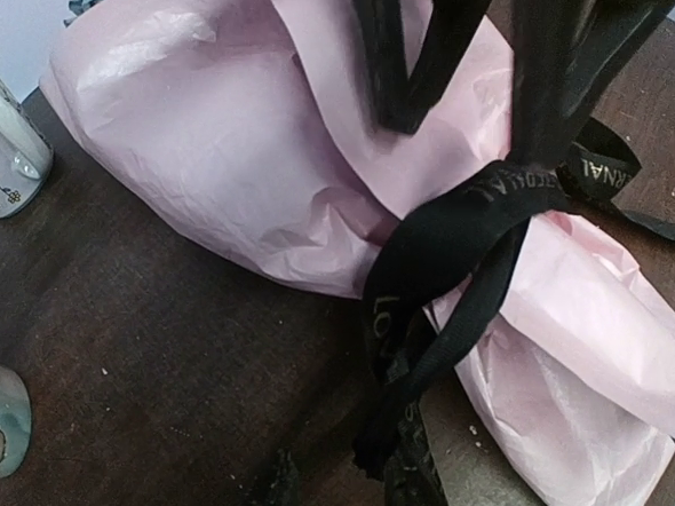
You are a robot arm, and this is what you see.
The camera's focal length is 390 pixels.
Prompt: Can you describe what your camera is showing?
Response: Pale pink wrapping paper tied with a black lettered ribbon lies on a dark brown surface, with dark gripper fingers reaching in from the top and parts of two containers at the left edge.

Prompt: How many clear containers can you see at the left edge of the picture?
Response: Two

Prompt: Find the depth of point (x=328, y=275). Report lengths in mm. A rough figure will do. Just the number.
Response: 143

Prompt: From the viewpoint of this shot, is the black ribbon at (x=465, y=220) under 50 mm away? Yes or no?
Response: no

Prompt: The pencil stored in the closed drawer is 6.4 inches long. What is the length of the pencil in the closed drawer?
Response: The pencil in the closed drawer is 6.4 inches long.

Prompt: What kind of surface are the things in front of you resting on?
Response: A dark brown tabletop

